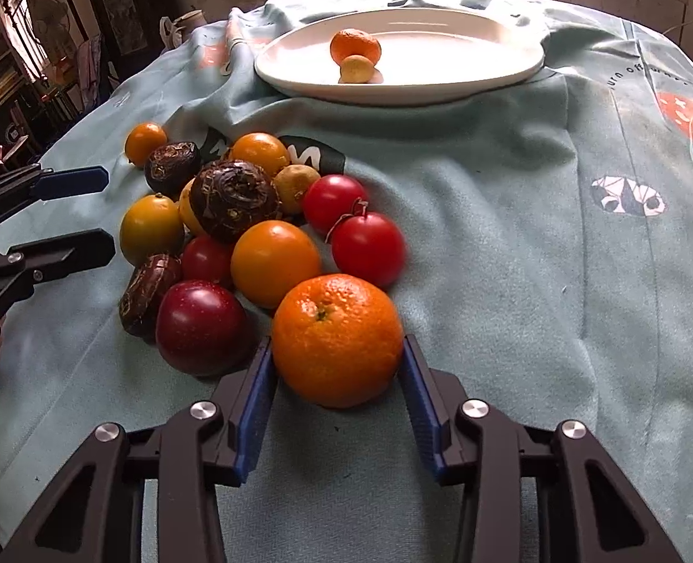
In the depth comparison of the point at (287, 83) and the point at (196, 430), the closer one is the point at (196, 430).
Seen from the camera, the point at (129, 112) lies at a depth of 0.314 m.
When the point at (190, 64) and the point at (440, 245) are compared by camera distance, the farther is the point at (190, 64).
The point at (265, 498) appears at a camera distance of 0.103 m.
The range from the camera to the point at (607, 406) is 0.091 m.
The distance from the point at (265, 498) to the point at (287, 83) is 0.230 m.
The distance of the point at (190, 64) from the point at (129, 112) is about 0.101 m.
